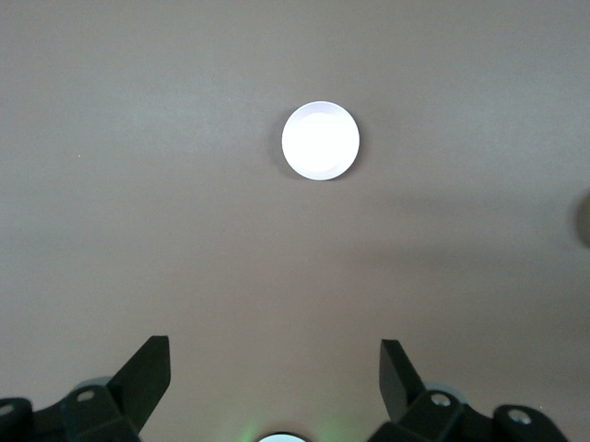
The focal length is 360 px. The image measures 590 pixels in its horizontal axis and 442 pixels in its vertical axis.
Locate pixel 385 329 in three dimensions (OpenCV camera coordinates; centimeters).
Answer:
(16.1, 19.2, 65.5)

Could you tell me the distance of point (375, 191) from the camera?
1.995 feet

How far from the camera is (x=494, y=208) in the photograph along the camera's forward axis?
23.67 inches

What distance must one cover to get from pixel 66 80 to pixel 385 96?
0.536m

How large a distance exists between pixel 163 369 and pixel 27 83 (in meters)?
0.682

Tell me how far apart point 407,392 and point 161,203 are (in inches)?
23.45

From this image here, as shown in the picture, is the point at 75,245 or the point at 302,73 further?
the point at 75,245

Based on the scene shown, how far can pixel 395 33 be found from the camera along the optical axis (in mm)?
557

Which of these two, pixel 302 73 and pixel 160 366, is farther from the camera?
pixel 302 73

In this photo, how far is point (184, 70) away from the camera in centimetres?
58.6

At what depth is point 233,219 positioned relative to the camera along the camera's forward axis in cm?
63.1

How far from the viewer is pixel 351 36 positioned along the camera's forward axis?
0.562 m

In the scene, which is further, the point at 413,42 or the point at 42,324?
the point at 42,324

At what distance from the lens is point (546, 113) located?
56.7cm

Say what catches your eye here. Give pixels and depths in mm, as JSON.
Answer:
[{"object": "pink bowl", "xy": [320, 141], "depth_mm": 593}]

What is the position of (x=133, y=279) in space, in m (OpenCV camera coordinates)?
(-0.308, 0.102, 0.665)

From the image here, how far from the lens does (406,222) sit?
0.615 meters

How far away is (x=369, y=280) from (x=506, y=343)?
27.9 cm
